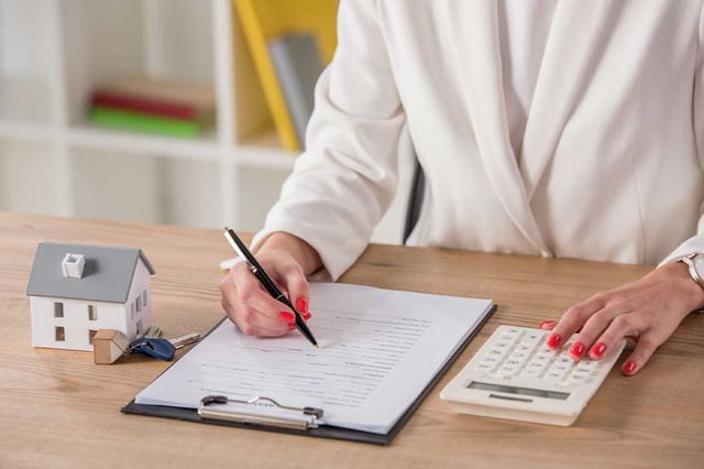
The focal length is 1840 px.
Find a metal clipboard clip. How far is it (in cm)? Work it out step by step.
Pixel: (259, 412)
Edges: (198, 405), (321, 416)
Span in pixels = √((321 − 198)² + (416 − 405)²) = 123 px
Real span ≈ 10.9 cm
Depth = focal length × real span ÷ span in pixels = 1840 × 10.9 ÷ 123 = 163.1 cm
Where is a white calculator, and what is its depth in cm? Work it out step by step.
Pixel: (526, 379)
Edges: (440, 392), (607, 372)
Span in pixels = √((607 − 440)² + (392 − 372)²) = 168 px
Real span ≈ 15.2 cm
Depth = focal length × real span ÷ span in pixels = 1840 × 15.2 ÷ 168 = 166.5 cm
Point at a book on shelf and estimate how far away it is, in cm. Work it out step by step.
Pixel: (154, 107)
Edges: (90, 104), (215, 110)
Span in pixels = √((215 − 90)² + (110 − 104)²) = 125 px
Real span ≈ 23.8 cm
Depth = focal length × real span ÷ span in pixels = 1840 × 23.8 ÷ 125 = 350.3 cm
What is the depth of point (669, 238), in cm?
215.6
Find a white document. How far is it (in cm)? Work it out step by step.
Pixel: (343, 366)
Edges: (135, 399), (492, 306)
Span in pixels = √((492 − 135)² + (399 − 306)²) = 369 px
Real span ≈ 35.0 cm
Depth = focal length × real span ÷ span in pixels = 1840 × 35.0 ÷ 369 = 174.5 cm
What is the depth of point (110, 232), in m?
2.184
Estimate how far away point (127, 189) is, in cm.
376.3
